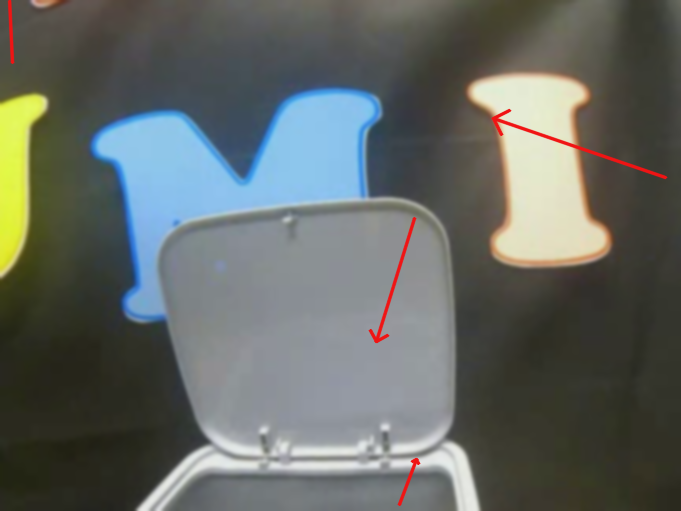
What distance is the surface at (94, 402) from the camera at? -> About 22.9 in from the camera.
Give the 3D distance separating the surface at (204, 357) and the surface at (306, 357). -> Roughly 2.9 in.
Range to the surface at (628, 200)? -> Maybe 23.2 in.
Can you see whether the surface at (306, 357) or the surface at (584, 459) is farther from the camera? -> I think the surface at (584, 459).
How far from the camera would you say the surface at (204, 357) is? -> The surface at (204, 357) sits about 13.5 in away.
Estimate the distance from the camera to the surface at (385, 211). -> Estimated at 12.2 in.
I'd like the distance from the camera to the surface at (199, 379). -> I'd estimate 13.6 in.
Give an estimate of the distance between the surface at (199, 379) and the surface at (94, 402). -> Roughly 13.5 in in a straight line.
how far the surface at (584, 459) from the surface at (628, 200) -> 16.2 in
